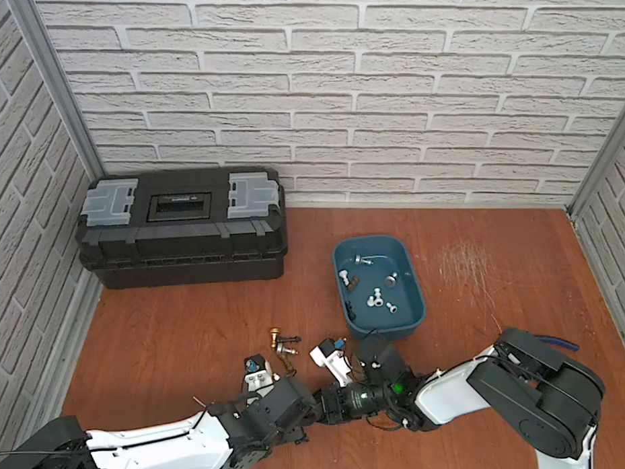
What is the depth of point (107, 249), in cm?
95.4
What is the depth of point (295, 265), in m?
1.110
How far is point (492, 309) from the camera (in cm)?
104.3
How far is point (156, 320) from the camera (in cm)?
102.5
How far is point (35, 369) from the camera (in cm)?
94.9
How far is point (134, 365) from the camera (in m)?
0.958
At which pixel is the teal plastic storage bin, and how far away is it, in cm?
(383, 294), 105.7 cm
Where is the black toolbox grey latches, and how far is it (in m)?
(147, 227), 0.948 m
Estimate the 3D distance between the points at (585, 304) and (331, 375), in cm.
60.1
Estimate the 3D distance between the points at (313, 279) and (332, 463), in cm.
39.7
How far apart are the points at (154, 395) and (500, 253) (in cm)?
81.5
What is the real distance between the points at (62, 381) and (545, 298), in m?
1.018
